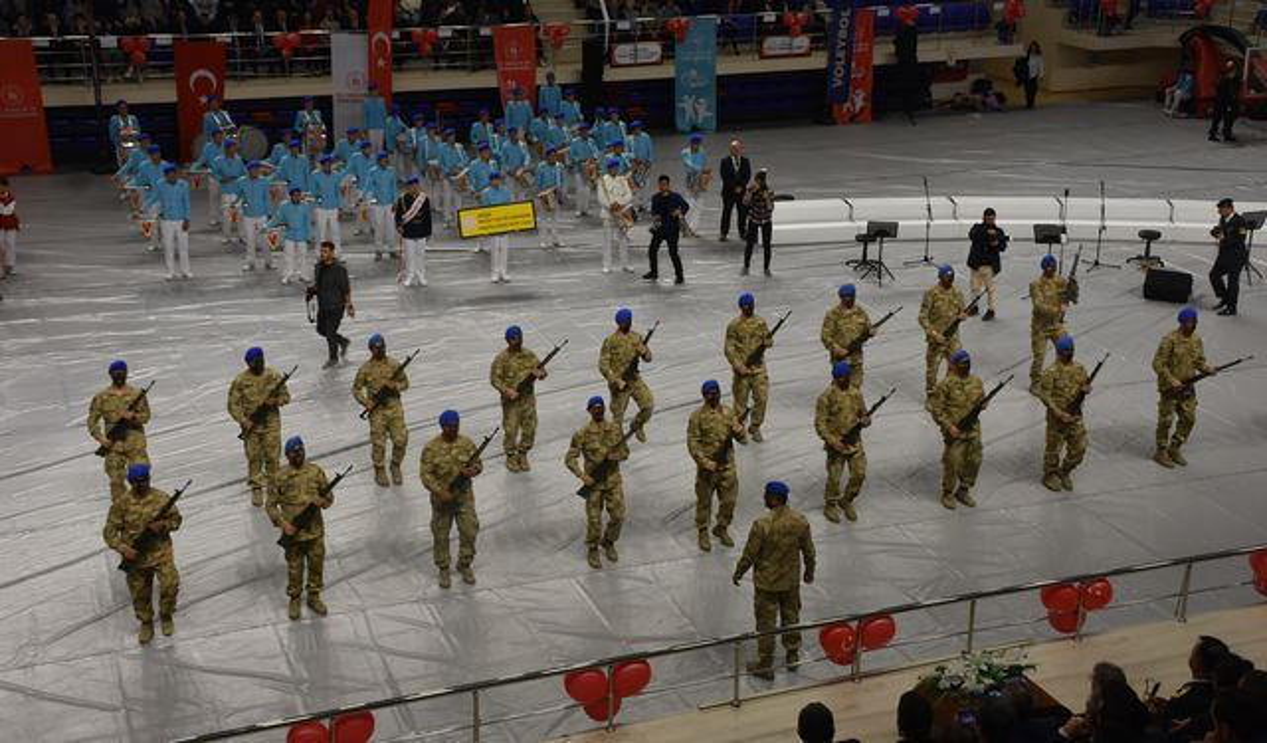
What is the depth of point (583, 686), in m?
11.67
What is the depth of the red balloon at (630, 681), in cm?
1175.8
